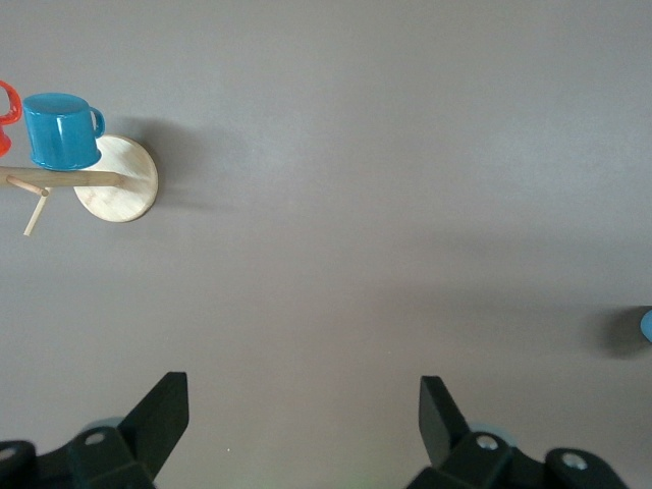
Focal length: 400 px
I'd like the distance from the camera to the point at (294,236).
Along the camera's viewing axis, the point at (294,236) is 60.5 centimeters out.
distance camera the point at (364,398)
The scene depth at the point at (364,398) is 64.4 centimeters.
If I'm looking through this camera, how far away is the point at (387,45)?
The depth of the point at (387,45) is 55.2 centimeters.
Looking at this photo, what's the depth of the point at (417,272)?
The camera is separated from the point at (417,272) by 60.4 centimeters.
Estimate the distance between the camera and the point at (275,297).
The point at (275,297) is at a depth of 62.3 centimeters.
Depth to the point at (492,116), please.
Looking through the camera, the point at (492,116) is about 56.1 centimeters away.
